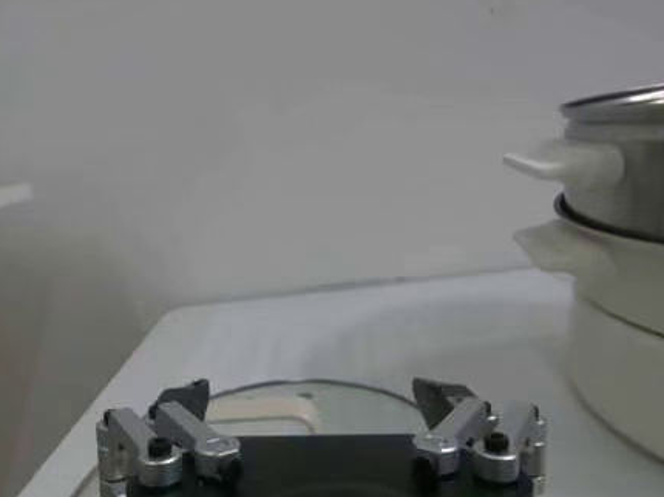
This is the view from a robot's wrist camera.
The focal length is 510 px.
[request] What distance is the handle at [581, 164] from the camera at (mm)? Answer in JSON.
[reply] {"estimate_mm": 290}
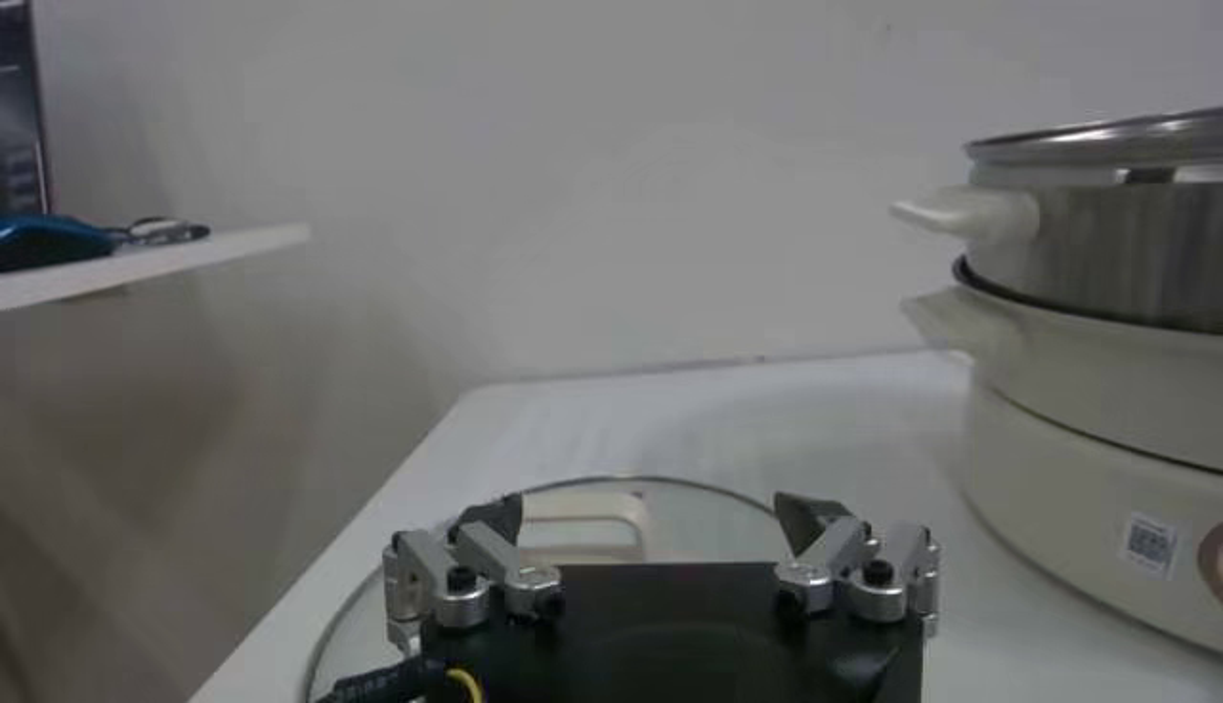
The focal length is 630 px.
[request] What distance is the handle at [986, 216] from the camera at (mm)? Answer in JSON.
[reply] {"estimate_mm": 286}
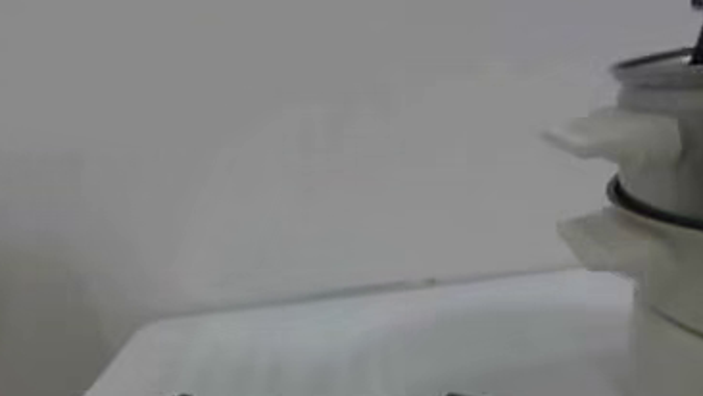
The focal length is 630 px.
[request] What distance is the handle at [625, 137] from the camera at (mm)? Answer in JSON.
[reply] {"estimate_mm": 295}
